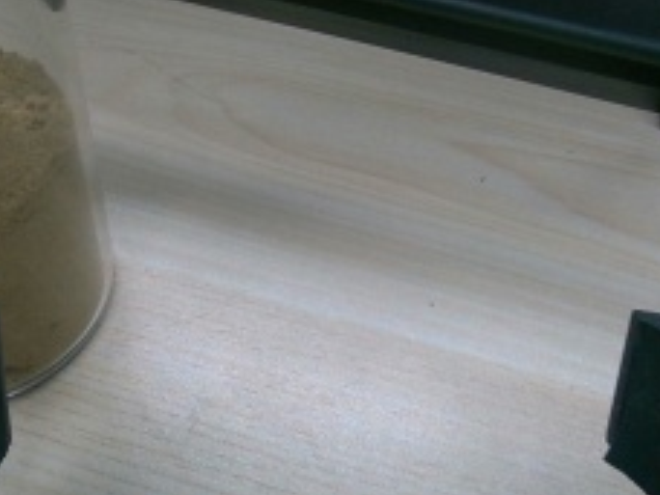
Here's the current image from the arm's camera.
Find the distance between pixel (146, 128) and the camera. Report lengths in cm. approximately 20.2cm
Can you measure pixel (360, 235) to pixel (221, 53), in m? approximately 0.097m
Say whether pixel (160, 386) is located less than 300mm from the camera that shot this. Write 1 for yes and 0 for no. 1
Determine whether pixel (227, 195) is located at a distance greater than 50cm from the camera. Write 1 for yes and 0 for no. 0
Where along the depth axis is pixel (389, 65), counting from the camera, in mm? approximately 240mm
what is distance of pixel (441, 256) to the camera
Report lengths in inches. approximately 7.2in
